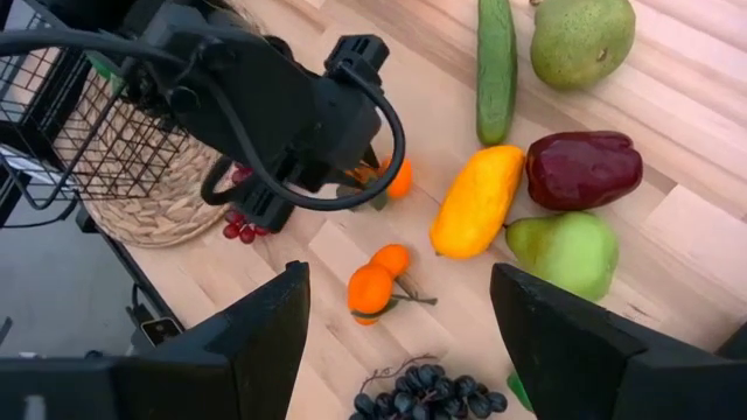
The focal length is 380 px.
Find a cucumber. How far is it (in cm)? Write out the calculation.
Pixel: (496, 35)
Endpoints: (479, 72), (517, 73)
Apparent span = sqrt((517 - 479)^2 + (73 - 72)^2) = 38 px
True span: about 3.4 cm
Depth = focal length * true span / apparent span = 380 * 3.4 / 38 = 34.0 cm
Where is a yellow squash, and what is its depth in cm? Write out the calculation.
Pixel: (468, 223)
Endpoints: (451, 257), (506, 146)
Apparent span = sqrt((506 - 451)^2 + (257 - 146)^2) = 124 px
True span: about 11.1 cm
Depth = focal length * true span / apparent span = 380 * 11.1 / 124 = 34.0 cm
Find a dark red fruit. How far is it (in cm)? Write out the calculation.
Pixel: (585, 163)
Endpoints: (583, 131), (586, 209)
Apparent span = sqrt((586 - 583)^2 + (209 - 131)^2) = 78 px
True span: about 6.3 cm
Depth = focal length * true span / apparent span = 380 * 6.3 / 78 = 30.7 cm
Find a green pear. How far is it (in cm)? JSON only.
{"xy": [564, 245], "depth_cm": 28.8}
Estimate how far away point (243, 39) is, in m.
0.17
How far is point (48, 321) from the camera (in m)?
1.89
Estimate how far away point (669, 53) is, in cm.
32.9
